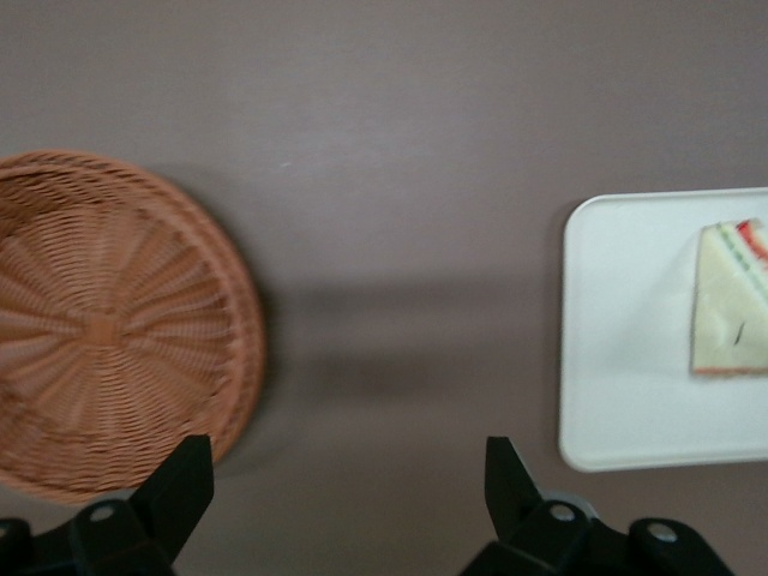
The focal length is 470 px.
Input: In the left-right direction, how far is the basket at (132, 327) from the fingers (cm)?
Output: left 20.8 cm
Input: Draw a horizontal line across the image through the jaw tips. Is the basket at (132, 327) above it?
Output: yes
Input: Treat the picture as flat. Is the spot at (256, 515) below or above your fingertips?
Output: below
